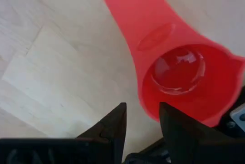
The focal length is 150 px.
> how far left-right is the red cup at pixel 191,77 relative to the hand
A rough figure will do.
Right by 5 cm
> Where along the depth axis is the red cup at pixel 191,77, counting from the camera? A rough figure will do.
14 cm
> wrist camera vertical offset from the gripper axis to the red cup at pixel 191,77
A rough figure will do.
Up by 1 cm
